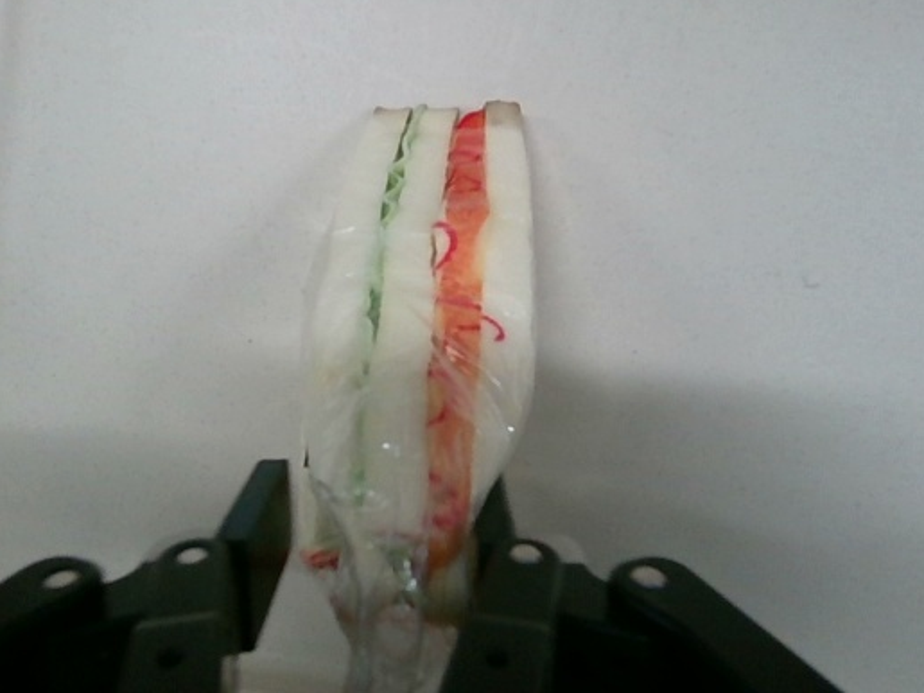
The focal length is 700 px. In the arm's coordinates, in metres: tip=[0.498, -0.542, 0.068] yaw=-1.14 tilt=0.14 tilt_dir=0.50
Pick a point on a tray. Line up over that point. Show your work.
Tray: pixel (99, 149)
Spot straight below the gripper: (382, 494)
Offset right in the picture ≈ -0.095 m
Offset up in the picture ≈ 0.090 m
Picture right, in the arm's axes = (cos(yaw), sin(yaw)) = (cos(-1.14), sin(-1.14)) = (0.418, -0.909)
Picture up, in the arm's axes = (-sin(yaw), cos(yaw)) = (0.909, 0.418)
Move = offset right * picture right + offset up * picture up = -0.095 * (0.418, -0.909) + 0.090 * (0.909, 0.418) = (0.042, 0.124) m
Goal = tip + move = (0.498, -0.542) + (0.042, 0.124) = (0.540, -0.418) m
Distance to move = sqrt(0.042^2 + 0.124^2) = 0.131 m
Lined up to begin with (within 0.02 m)? 0.131 >= 0.02, so no
